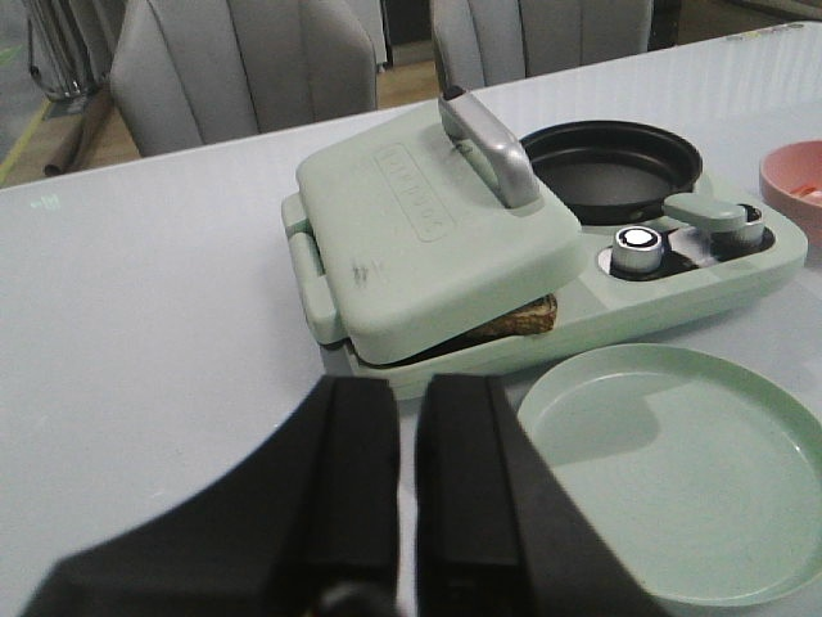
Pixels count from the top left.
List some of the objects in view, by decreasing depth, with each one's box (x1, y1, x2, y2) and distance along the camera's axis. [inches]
gray chair: [432, 0, 654, 89], 51.8 in
gray chair: [110, 0, 376, 156], 48.0 in
black frying pan: [521, 121, 701, 225], 23.0 in
pink bowl: [760, 140, 822, 244], 23.0 in
green sandwich maker: [283, 89, 807, 398], 17.1 in
light green plate: [519, 344, 822, 607], 14.9 in

